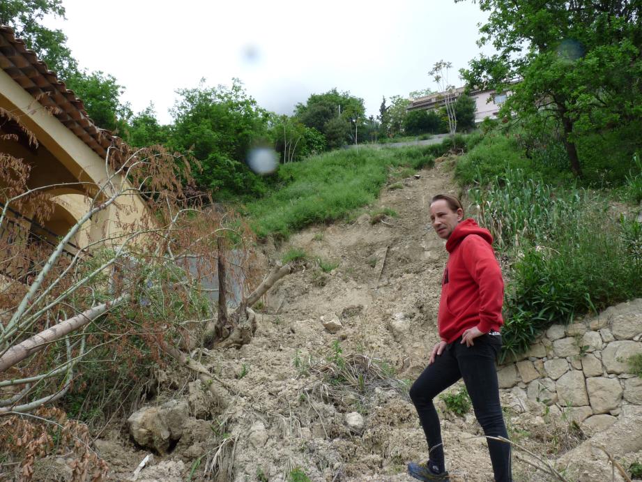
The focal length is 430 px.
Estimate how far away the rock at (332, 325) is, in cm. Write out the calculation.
Edges: (322, 324), (342, 324)
Actual size ≈ 28.6 cm
Size in the image = 342 - 322 = 20 px
Depth = focal length × actual size / size in the image = 430 × 28.6 / 20 = 614.9 cm
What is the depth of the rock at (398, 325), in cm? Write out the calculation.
Edges: (399, 312), (399, 338)
Actual size ≈ 37.6 cm
Size in the image = 338 - 312 = 26 px
Depth = focal length × actual size / size in the image = 430 × 37.6 / 26 = 621.8 cm
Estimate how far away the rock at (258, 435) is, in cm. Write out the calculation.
Edges: (258, 420), (258, 447)
Actual size ≈ 21.5 cm
Size in the image = 447 - 420 = 27 px
Depth = focal length × actual size / size in the image = 430 × 21.5 / 27 = 342.4 cm
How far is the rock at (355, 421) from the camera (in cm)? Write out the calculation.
Edges: (354, 411), (354, 432)
Actual size ≈ 17.8 cm
Size in the image = 432 - 411 = 21 px
Depth = focal length × actual size / size in the image = 430 × 17.8 / 21 = 364.5 cm
